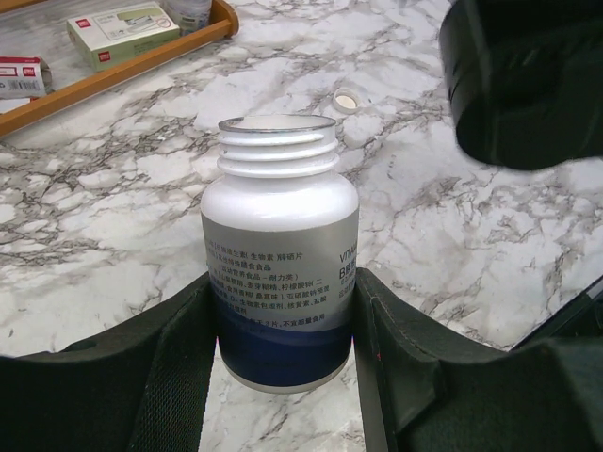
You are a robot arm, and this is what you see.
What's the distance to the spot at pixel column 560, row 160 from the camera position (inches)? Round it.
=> 6 inches or so.
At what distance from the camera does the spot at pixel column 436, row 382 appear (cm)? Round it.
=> The camera is 6 centimeters from the spot at pixel column 436, row 382.
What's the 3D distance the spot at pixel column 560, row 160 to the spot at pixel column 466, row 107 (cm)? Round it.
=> It comes to 4 centimeters.
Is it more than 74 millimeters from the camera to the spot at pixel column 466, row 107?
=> Yes
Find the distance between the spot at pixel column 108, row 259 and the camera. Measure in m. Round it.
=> Its depth is about 0.35 meters.
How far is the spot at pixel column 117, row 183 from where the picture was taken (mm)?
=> Its depth is about 387 millimeters.
